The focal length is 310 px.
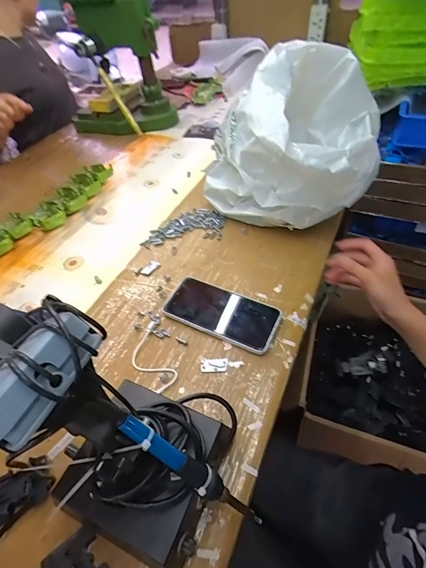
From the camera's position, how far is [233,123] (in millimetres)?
523

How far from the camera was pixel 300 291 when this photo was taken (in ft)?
1.624

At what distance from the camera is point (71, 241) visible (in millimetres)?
603

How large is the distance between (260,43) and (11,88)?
32.69 inches

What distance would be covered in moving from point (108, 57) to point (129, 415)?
0.957 meters

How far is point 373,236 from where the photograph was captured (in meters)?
0.941

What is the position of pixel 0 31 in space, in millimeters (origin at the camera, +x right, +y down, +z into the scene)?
(-623, -741, 909)

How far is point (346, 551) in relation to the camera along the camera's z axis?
428mm

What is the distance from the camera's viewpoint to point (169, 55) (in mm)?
1359

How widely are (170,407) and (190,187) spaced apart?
50.5cm

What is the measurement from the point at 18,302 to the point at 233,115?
1.564ft

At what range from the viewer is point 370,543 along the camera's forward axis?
422mm

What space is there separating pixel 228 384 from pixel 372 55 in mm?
976

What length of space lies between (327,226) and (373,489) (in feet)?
1.355

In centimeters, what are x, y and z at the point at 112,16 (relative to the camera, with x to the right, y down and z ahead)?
(-24.7, -65.4, 75.9)

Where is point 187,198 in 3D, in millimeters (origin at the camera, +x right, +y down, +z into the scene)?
(-55, -184, 671)

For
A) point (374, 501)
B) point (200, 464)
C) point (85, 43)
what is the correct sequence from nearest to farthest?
point (200, 464)
point (374, 501)
point (85, 43)

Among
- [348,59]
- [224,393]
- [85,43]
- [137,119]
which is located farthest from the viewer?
[137,119]

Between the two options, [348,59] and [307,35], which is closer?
[348,59]

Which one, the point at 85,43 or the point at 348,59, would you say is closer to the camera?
the point at 348,59

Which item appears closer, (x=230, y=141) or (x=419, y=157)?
(x=230, y=141)

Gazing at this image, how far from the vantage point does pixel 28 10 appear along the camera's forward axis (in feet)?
2.981

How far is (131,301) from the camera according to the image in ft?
1.637
